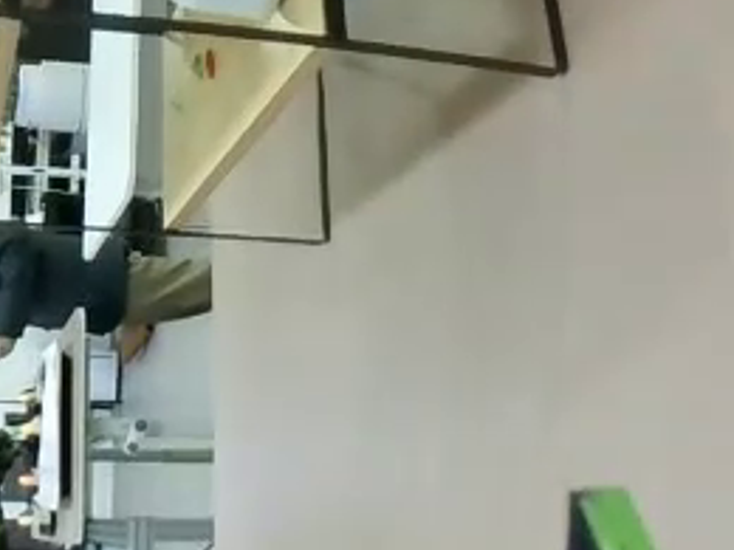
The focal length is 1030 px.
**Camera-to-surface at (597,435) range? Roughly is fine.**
The depth of the surface at (597,435) is 0.56 meters.

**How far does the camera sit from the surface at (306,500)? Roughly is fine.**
The surface at (306,500) lies at roughly 0.97 meters from the camera.

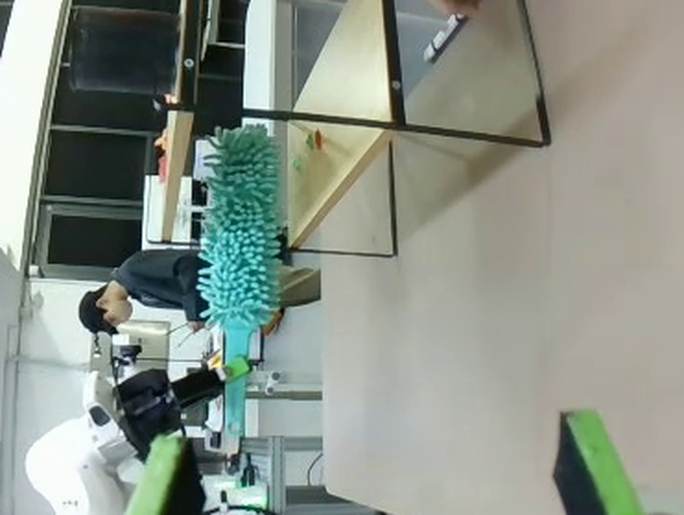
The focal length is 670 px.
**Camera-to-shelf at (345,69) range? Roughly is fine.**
The depth of the shelf at (345,69) is 0.64 meters.

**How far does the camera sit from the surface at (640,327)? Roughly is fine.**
The surface at (640,327) lies at roughly 0.46 meters from the camera.

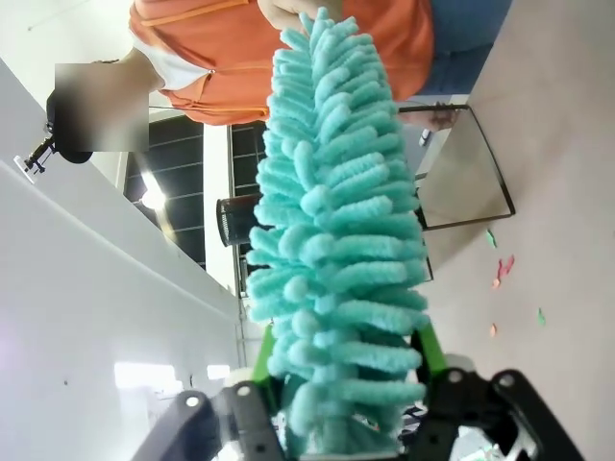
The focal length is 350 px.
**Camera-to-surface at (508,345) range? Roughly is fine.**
The depth of the surface at (508,345) is 0.48 meters.

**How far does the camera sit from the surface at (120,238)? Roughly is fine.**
The surface at (120,238) lies at roughly 2.66 meters from the camera.

